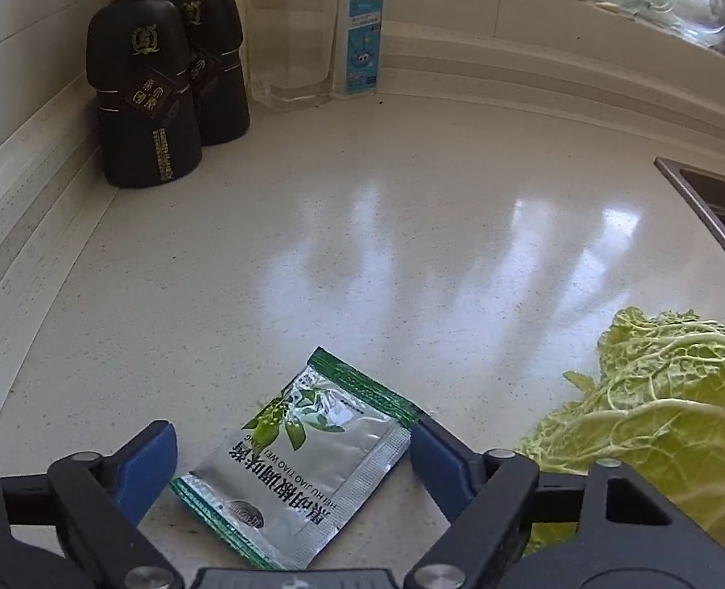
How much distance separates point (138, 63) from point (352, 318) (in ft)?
0.550

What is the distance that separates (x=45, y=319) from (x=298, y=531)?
0.463ft

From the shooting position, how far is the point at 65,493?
7.1cm

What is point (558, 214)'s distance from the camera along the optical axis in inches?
10.90

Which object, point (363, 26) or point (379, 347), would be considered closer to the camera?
point (379, 347)

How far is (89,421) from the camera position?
14.9 cm

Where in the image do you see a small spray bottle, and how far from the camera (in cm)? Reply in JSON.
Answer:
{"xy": [357, 36], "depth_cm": 33.2}

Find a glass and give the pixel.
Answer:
(291, 43)

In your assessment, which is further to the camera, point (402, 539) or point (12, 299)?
point (12, 299)

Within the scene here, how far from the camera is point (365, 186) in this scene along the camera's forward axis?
0.273m

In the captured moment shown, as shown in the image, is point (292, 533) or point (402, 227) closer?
point (292, 533)

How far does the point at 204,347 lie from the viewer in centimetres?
17.9

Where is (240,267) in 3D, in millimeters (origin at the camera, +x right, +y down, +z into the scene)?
(-54, -12, 214)

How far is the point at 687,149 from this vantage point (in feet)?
1.356

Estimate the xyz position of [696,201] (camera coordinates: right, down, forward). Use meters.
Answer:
(0.265, -0.075, 0.317)

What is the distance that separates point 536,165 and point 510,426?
0.712ft

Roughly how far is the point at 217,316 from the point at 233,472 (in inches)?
2.86

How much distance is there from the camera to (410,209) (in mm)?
261

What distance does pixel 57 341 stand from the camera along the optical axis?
0.172 metres
